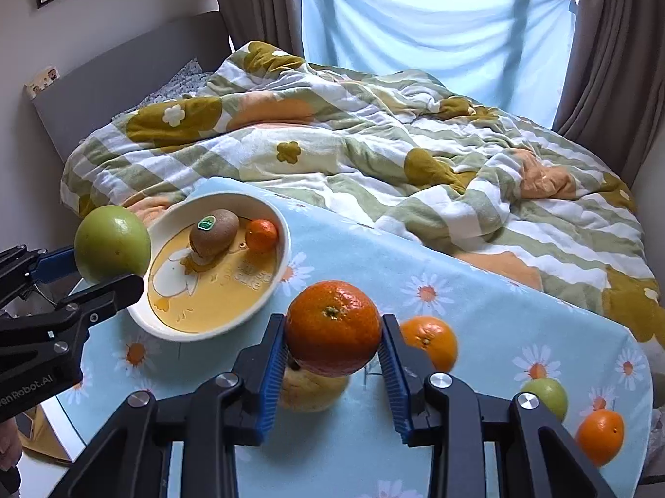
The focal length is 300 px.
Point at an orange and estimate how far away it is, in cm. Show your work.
Pixel: (333, 323)
Opposite edges: (284, 328), (381, 328)
Span in pixels = 381 − 284 = 97 px
Physical span ≈ 3.4 cm
Depth = focal length × physical span ÷ span in pixels = 300 × 3.4 ÷ 97 = 10.5 cm
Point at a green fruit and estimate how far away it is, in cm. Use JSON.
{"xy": [112, 242], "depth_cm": 13.0}
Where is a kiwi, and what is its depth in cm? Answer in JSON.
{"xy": [212, 235], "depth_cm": 30.4}
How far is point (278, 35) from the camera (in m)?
1.196
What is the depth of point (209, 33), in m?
1.162
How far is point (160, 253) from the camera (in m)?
0.331
